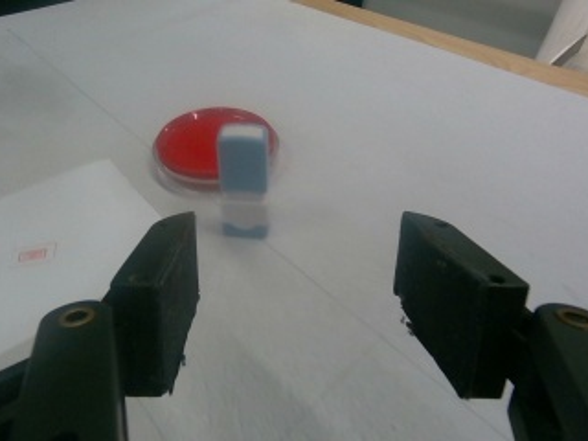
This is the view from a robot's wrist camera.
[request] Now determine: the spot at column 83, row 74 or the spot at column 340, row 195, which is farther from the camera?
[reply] The spot at column 83, row 74.
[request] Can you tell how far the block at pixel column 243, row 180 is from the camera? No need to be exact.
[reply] 18 cm.
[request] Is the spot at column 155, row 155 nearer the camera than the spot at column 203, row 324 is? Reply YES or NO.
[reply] NO.
